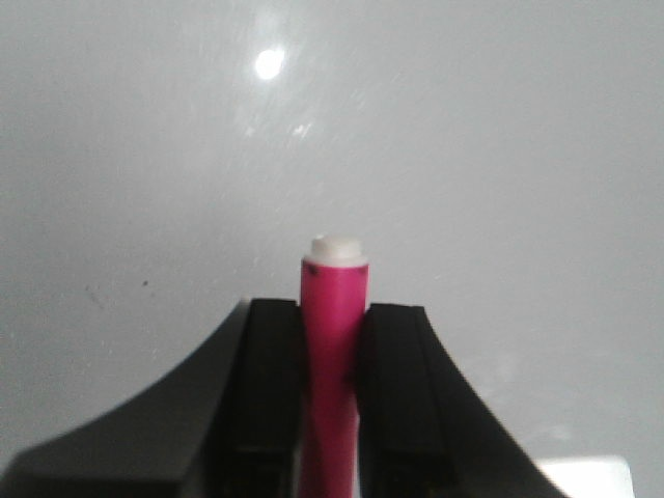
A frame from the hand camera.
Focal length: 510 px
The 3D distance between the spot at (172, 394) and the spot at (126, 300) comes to 0.15 m.
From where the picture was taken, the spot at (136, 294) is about 0.22 m away.
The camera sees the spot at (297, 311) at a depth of 0.11 m.
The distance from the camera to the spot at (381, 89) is 0.23 m.
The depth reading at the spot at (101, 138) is 0.23 m.
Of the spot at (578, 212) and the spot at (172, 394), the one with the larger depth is the spot at (578, 212).
